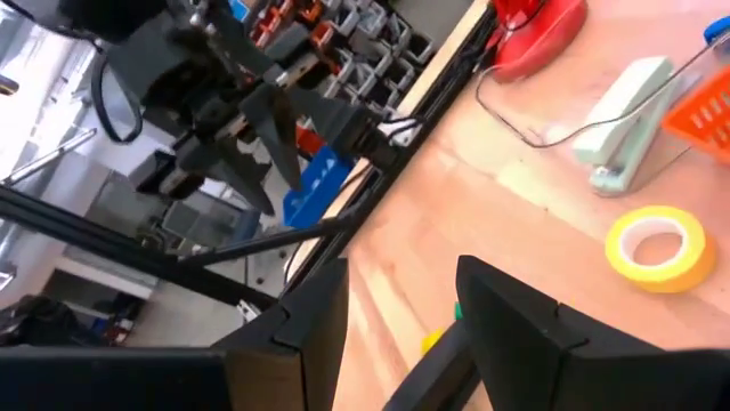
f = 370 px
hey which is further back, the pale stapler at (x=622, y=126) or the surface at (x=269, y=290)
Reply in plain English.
Comparing how far the pale stapler at (x=622, y=126) and the surface at (x=269, y=290) are from the camera, the farther is the surface at (x=269, y=290).

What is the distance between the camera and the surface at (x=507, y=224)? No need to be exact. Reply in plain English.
The photo places the surface at (x=507, y=224) at a depth of 0.4 m.

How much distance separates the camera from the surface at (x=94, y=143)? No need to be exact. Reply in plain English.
The surface at (x=94, y=143) sits 4.4 m from the camera.

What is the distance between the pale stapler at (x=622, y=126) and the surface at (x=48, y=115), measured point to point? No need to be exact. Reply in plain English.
A straight line from the pale stapler at (x=622, y=126) to the surface at (x=48, y=115) would be 5.5 m long.

